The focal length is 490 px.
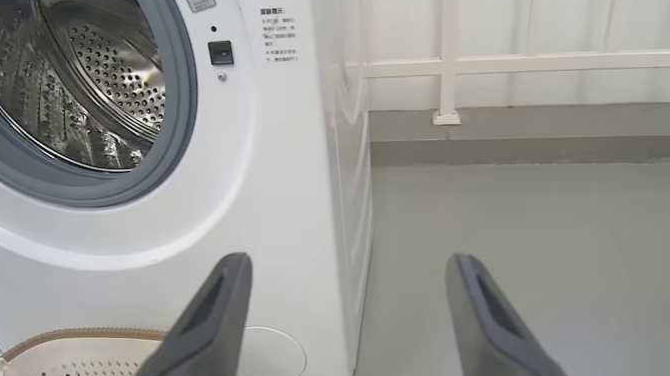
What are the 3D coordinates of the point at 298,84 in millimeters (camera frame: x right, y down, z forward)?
(-33, -93, 442)

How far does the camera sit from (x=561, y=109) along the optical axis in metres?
1.321

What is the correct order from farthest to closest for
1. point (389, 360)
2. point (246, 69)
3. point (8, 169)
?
point (389, 360) > point (8, 169) > point (246, 69)

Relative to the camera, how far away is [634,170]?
44.31 inches

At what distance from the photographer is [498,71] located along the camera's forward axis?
4.010 feet

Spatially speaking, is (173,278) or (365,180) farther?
(365,180)

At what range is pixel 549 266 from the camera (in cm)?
85.0

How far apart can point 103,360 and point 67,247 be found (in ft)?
0.501

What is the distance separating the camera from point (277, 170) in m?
0.487

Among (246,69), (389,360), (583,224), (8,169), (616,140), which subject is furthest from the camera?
(616,140)

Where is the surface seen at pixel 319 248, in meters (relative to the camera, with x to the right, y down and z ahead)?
(-0.017, 0.064, 0.526)

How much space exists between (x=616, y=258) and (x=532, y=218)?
17.5 centimetres

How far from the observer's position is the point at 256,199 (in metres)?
0.508

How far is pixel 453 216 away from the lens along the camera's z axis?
1021mm

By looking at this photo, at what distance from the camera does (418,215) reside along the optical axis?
1040mm

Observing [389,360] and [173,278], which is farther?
[389,360]

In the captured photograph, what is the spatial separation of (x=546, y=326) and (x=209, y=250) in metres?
0.504

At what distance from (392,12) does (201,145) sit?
862 millimetres

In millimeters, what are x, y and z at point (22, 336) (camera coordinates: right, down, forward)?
(-431, 205, 670)

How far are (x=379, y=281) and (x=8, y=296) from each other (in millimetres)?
547

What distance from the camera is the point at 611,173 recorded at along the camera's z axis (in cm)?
112.7

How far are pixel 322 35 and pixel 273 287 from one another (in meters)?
0.283

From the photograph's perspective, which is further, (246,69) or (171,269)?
(171,269)
